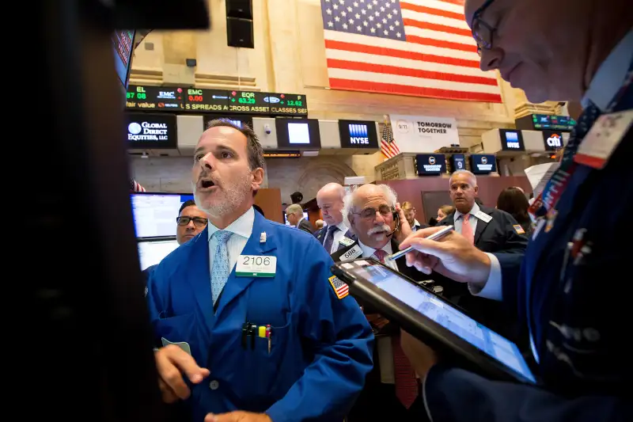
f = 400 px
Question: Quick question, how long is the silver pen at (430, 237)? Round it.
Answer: 5 inches.

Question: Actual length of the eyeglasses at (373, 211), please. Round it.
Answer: 6 inches.

